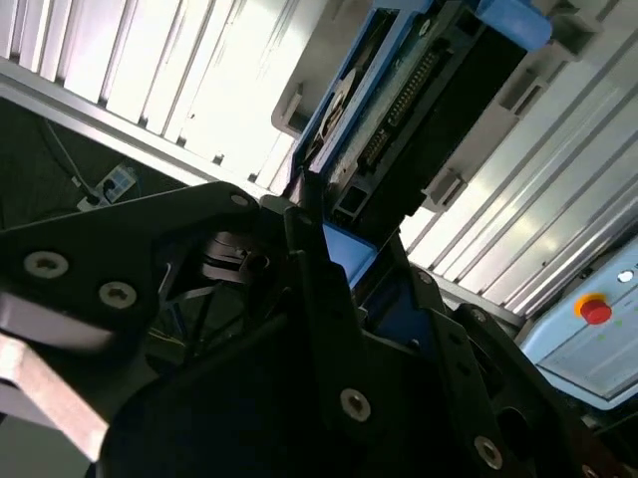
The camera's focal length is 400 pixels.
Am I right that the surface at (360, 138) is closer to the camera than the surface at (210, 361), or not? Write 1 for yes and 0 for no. 0
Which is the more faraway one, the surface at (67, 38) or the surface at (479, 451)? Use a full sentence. Of the pair the surface at (67, 38) and the surface at (479, 451), the one farther out is the surface at (67, 38).
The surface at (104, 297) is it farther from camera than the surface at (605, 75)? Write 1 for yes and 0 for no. 0
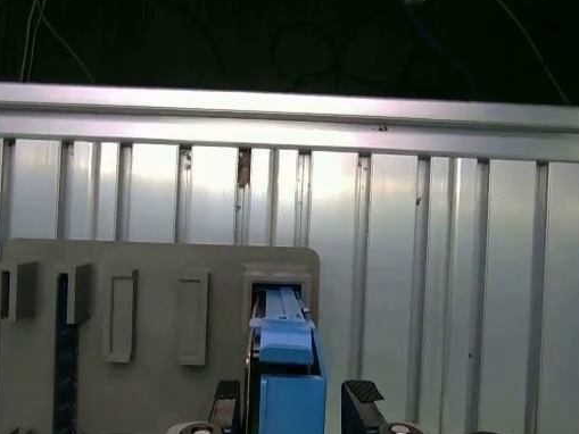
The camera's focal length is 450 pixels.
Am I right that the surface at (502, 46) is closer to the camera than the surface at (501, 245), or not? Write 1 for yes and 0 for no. 0
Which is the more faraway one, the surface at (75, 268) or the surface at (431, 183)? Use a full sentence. Of the pair the surface at (75, 268) and the surface at (431, 183), the one farther out is the surface at (431, 183).
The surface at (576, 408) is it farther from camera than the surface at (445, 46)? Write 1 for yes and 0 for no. 0
